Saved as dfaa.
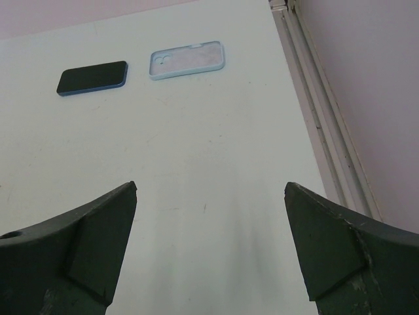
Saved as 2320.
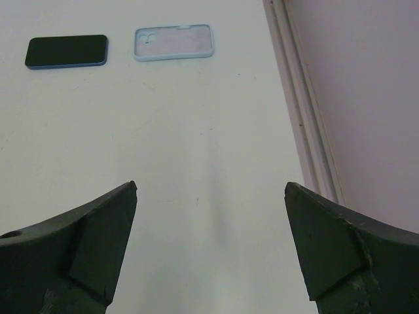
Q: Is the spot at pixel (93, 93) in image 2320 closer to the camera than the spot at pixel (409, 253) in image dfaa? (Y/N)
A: N
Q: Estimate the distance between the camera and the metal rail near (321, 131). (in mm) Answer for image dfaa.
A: 408 mm
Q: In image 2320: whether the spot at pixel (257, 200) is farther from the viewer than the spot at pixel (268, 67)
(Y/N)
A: N
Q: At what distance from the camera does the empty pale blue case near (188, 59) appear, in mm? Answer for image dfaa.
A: 512 mm
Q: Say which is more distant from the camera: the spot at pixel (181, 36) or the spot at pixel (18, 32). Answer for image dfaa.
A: the spot at pixel (18, 32)
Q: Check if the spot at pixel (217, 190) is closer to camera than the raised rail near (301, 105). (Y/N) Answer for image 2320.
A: Y
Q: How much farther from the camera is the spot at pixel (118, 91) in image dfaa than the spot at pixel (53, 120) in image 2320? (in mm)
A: 75 mm
